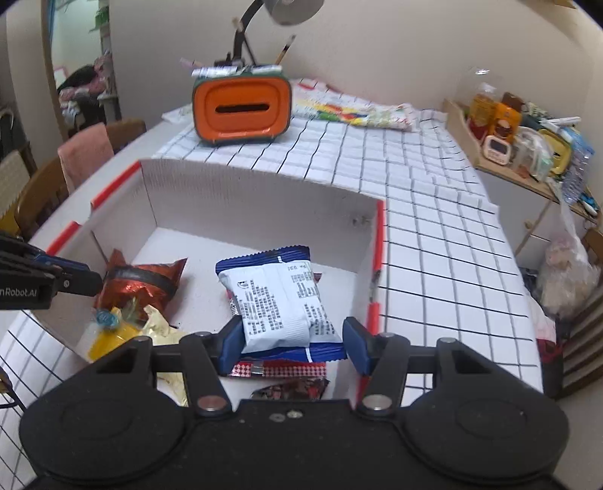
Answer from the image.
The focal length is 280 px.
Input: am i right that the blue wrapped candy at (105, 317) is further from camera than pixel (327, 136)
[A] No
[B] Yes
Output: [A] No
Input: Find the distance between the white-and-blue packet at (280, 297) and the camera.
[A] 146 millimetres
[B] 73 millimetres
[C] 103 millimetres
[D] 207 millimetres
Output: [A] 146 millimetres
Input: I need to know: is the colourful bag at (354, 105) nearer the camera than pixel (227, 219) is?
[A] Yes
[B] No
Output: [B] No
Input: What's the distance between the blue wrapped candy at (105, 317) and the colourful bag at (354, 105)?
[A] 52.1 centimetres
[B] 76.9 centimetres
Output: [B] 76.9 centimetres
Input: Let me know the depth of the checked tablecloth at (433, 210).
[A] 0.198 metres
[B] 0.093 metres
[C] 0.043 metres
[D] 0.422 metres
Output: [D] 0.422 metres
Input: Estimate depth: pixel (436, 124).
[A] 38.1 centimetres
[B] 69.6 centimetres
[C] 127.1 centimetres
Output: [B] 69.6 centimetres
